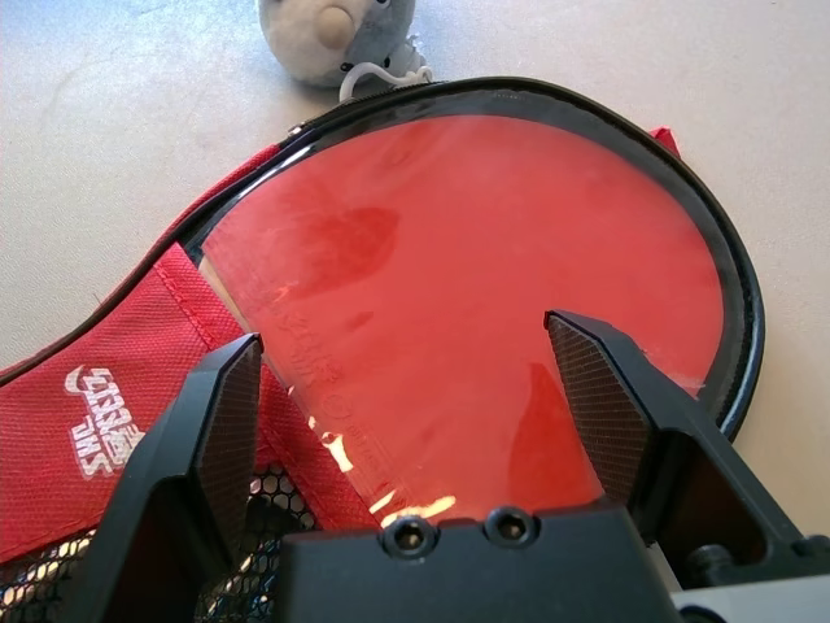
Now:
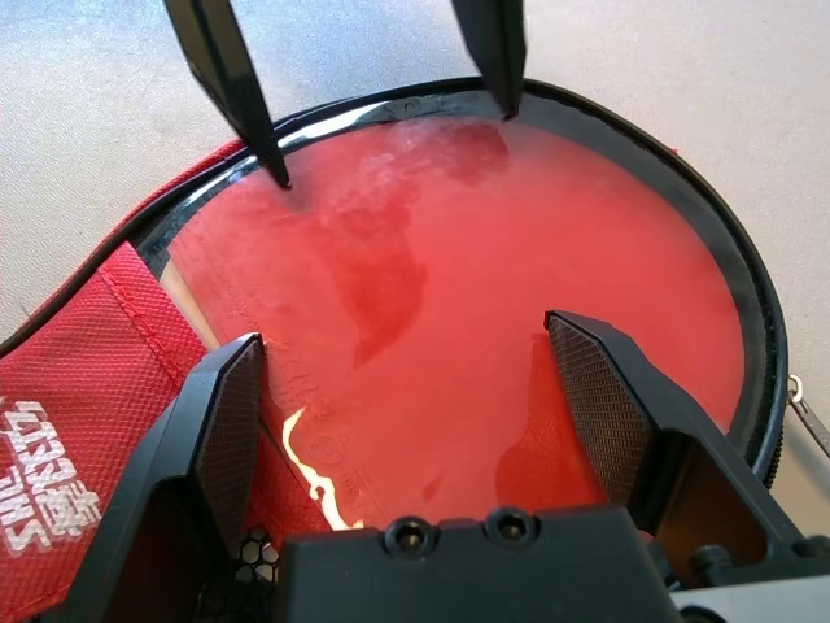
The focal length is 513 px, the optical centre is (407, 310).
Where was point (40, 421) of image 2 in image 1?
[108, 382]
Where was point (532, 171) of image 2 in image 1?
[526, 160]
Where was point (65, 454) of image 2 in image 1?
[124, 405]
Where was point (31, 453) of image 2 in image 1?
[100, 406]
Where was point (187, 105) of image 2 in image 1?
[225, 123]
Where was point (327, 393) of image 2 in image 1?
[335, 357]
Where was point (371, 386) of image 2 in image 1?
[373, 350]
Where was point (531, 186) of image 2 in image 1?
[524, 173]
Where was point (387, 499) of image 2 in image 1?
[383, 444]
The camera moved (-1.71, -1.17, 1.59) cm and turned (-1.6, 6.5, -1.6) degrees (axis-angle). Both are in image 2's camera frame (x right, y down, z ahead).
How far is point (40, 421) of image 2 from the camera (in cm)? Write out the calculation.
Same point in image 1: (108, 382)
Lens distortion: small
With the camera's turn undone = (108, 382) rotated by (1.6, -6.5, 1.6) degrees = (23, 363)
Parallax in y = 363 - 421 = -58 px
Pixels from centre = 363 - 310 = 53 px
Depth = (focal length × move down - pixels from centre × move ahead) / parallax = (513 × (-1.17) - 53 × 1.59) / (-58) = (-600.21 - 84.27) / (-58) = -684.48 / (-58) = 11.8 cm
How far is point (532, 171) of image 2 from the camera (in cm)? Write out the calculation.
Same point in image 1: (526, 160)
Lens distortion: small
With the camera's turn undone = (526, 160) rotated by (1.6, -6.5, 1.6) degrees = (471, 150)
Parallax in x = 471 - 532 = -61 px
Pixels from centre = 471 - 407 = 64 px
Depth = (focal length × move right - pixels from centre × move ahead) / parallax = (513 × (-1.71) - 64 × 1.59) / (-61) = (-877.23 - 101.76) / (-61) = -978.99 / (-61) = 16.0 cm
